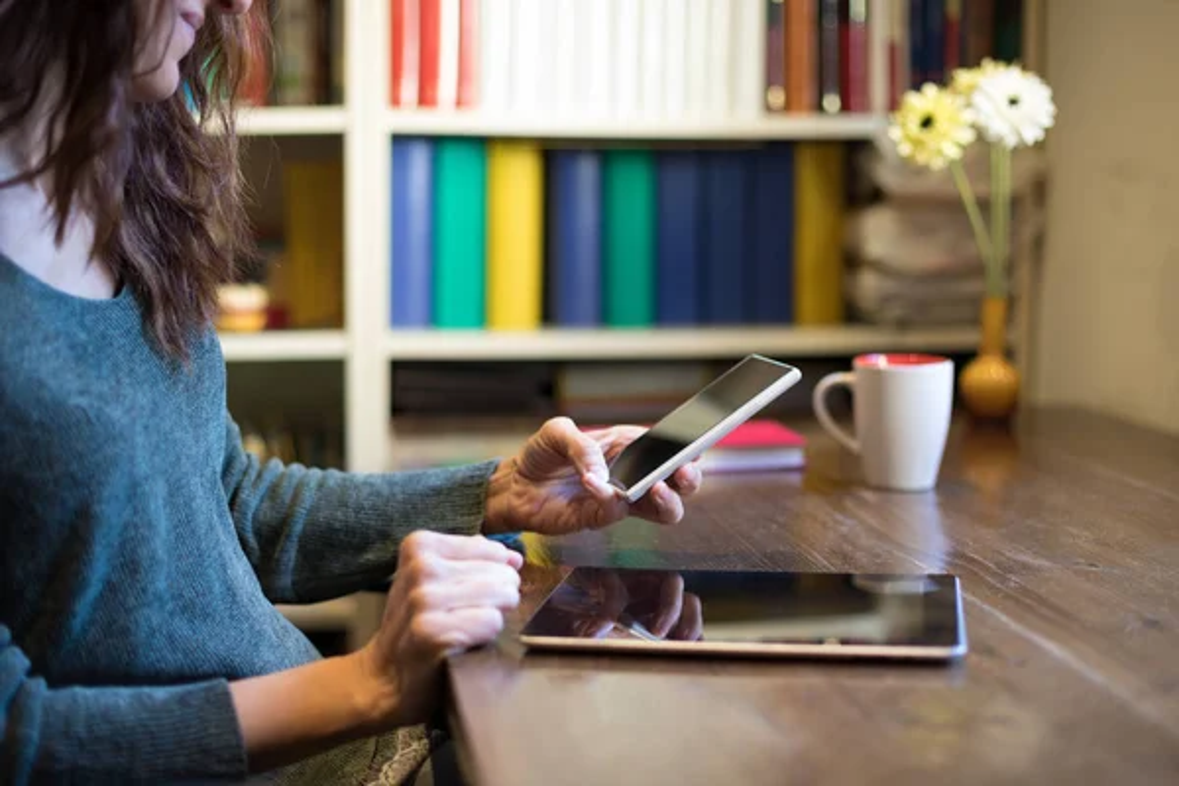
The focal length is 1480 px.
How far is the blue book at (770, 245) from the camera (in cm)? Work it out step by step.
Edge pixels: (770, 144), (770, 324)
Real size ≈ 25.6 cm
Size in pixels = 324 - 144 = 180 px
Depth = focal length * real size / size in pixels = 1480 * 25.6 / 180 = 210.5 cm
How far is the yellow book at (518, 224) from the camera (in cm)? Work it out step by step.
Edge pixels: (514, 140), (514, 331)
Real size ≈ 26.9 cm
Size in pixels = 331 - 140 = 191 px
Depth = focal length * real size / size in pixels = 1480 * 26.9 / 191 = 208.4 cm
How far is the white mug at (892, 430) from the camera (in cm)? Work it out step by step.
Edge pixels: (812, 406), (952, 406)
Real size ≈ 12.7 cm
Size in pixels = 952 - 812 = 140 px
Depth = focal length * real size / size in pixels = 1480 * 12.7 / 140 = 134.3 cm
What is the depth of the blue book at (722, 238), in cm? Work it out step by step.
Edge pixels: (725, 151), (725, 324)
Real size ≈ 24.6 cm
Size in pixels = 324 - 151 = 173 px
Depth = focal length * real size / size in pixels = 1480 * 24.6 / 173 = 210.5 cm
